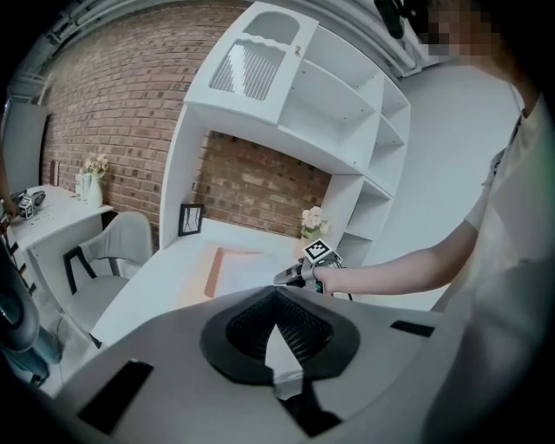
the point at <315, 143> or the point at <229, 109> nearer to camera point at <229, 109>
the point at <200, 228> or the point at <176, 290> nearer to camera point at <176, 290>
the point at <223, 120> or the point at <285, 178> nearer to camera point at <223, 120>
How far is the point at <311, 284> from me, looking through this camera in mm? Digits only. 292
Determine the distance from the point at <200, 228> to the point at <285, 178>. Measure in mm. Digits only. 538
